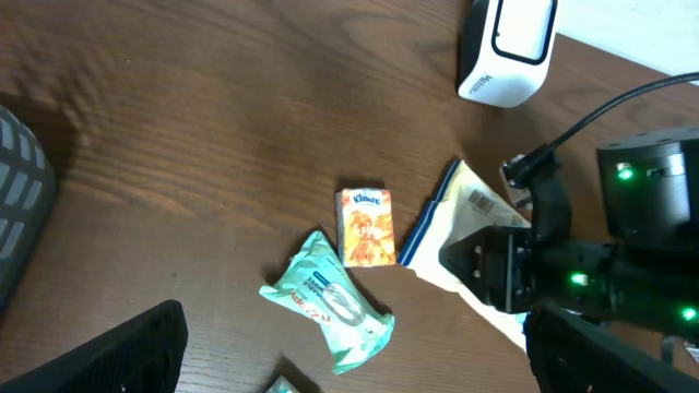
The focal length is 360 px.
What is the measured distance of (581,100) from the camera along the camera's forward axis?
0.488 meters

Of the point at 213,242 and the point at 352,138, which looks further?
the point at 352,138

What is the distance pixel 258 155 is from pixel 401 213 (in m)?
0.161

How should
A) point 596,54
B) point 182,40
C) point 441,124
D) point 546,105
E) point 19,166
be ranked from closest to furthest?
point 19,166 → point 182,40 → point 441,124 → point 546,105 → point 596,54

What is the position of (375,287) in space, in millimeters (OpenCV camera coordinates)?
(23, 92, 360)

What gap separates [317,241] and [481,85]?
0.259 metres

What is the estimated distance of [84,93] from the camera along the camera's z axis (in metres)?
0.321

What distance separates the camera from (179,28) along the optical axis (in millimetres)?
356

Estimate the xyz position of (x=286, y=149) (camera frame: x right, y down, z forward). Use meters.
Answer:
(-0.067, -0.049, 0.363)

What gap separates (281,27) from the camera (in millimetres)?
386

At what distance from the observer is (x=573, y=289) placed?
0.246 m

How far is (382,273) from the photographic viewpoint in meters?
0.365

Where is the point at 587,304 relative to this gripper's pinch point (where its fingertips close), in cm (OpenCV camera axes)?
(16.1, 4.0, 14.5)

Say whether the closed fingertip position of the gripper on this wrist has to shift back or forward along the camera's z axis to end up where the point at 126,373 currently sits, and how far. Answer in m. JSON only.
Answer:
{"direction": "back", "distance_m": 0.020}

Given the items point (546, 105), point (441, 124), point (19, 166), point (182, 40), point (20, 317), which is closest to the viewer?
point (19, 166)

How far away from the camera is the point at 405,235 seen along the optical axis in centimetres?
38.0

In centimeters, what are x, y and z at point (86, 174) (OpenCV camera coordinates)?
(-23.4, -2.0, 31.0)

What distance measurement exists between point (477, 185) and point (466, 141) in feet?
0.192

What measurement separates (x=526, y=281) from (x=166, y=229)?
30.8cm

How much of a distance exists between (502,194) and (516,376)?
20.2cm

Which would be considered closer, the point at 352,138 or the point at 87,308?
the point at 87,308

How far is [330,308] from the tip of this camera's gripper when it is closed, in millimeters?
219

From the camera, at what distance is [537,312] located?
8.7 centimetres

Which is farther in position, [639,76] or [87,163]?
[639,76]

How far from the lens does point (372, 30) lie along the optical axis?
1.371ft

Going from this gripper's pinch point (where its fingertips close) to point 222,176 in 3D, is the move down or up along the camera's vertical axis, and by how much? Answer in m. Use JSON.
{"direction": "up", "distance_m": 0.054}

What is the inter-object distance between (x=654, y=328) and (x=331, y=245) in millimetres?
251
